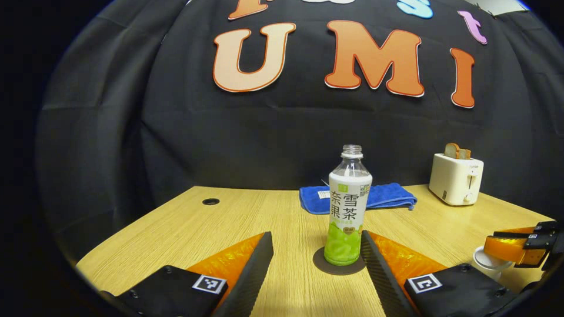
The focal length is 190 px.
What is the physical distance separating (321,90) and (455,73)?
0.758 ft

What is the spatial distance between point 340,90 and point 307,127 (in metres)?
0.065

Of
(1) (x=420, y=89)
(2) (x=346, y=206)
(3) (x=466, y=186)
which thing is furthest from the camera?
(1) (x=420, y=89)

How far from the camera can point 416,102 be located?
19.4 cm

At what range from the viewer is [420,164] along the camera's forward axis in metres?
0.219

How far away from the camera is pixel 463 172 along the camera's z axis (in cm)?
13.2

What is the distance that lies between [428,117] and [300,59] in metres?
0.196

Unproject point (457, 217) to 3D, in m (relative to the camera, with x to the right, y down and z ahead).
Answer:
(0.174, 0.071, 0.119)

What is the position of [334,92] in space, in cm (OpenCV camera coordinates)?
(6.1, -8.9, 20.4)

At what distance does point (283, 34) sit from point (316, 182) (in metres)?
0.226

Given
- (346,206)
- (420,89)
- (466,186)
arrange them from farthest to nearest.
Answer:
(420,89) > (466,186) > (346,206)

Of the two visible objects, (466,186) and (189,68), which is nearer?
(466,186)

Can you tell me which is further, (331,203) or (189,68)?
(189,68)

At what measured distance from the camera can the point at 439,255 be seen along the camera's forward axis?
3.06 inches

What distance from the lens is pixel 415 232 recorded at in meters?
0.115

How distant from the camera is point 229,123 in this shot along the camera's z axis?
223 millimetres

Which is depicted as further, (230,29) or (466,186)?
(230,29)

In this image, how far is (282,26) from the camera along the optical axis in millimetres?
195

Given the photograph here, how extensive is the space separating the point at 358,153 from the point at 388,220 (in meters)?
0.108

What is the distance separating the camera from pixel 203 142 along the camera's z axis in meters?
0.230

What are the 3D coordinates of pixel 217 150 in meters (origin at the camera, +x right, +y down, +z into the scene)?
(-0.084, -0.012, 0.232)

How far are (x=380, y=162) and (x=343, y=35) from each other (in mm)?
201

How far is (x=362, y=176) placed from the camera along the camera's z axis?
82mm
